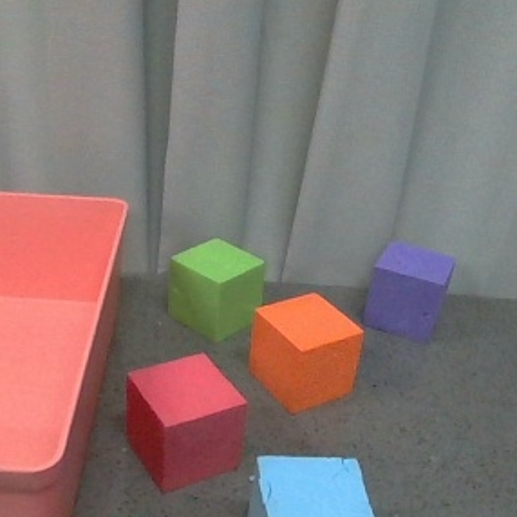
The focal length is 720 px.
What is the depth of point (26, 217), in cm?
63.0
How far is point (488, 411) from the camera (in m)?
0.575
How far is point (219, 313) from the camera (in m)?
0.623
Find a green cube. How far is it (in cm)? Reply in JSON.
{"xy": [214, 279], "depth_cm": 61.1}
